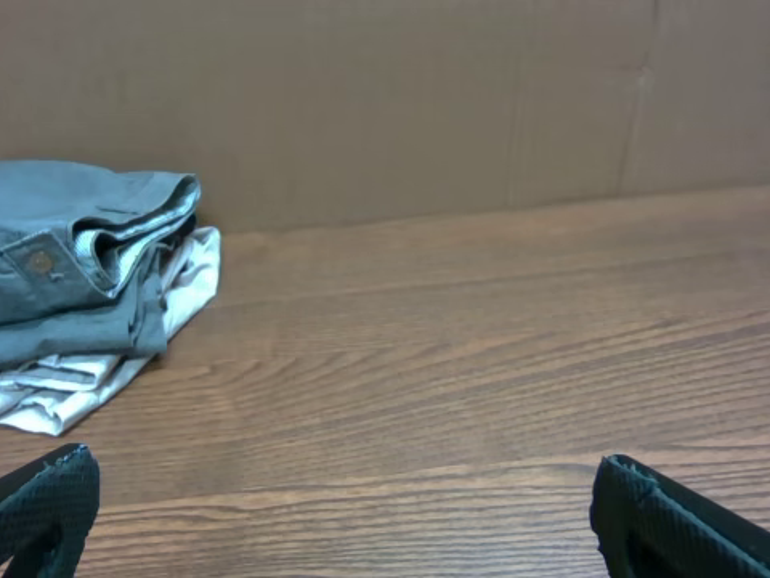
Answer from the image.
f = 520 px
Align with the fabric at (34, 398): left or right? Left for the fabric at (34, 398).
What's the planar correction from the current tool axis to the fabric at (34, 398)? Move 21.7 centimeters left and 15.2 centimeters down.
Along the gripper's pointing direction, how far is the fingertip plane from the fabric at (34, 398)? Roughly 21.7 centimeters.
